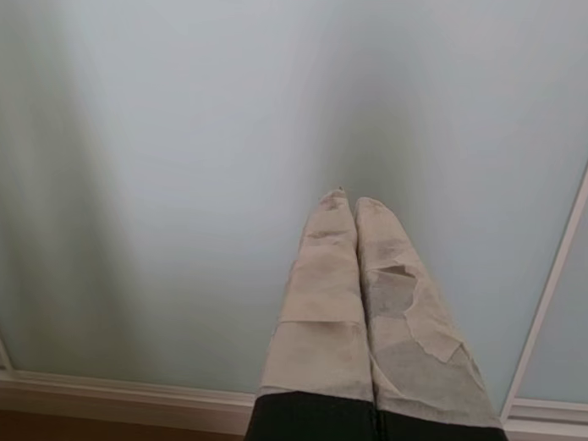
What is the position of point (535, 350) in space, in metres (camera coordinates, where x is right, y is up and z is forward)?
(0.349, -0.189, 0.775)

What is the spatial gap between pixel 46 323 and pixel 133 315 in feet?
0.50

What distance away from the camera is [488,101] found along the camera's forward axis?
57.9 centimetres

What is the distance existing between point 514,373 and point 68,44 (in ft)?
2.43

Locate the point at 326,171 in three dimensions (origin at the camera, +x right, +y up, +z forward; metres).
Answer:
(0.038, 0.057, 0.644)

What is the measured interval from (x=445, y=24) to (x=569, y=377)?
22.13 inches

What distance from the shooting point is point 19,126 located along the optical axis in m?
0.66

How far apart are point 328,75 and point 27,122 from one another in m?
0.36

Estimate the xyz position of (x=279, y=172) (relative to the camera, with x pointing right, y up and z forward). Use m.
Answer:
(-0.017, 0.057, 0.651)

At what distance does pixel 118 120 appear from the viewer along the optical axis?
63.7 centimetres

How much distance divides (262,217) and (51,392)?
540 mm

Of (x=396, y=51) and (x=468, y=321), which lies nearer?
(x=396, y=51)

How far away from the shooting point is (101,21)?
57.6 centimetres

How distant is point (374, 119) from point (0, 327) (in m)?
0.68

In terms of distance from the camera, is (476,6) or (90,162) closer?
(476,6)

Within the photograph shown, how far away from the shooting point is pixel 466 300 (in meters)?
0.73

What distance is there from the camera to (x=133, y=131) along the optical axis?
0.64 m

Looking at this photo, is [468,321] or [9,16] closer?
[9,16]

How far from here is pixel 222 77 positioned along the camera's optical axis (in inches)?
23.41

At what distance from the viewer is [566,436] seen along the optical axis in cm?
86.2

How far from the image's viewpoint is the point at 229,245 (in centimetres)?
72.2
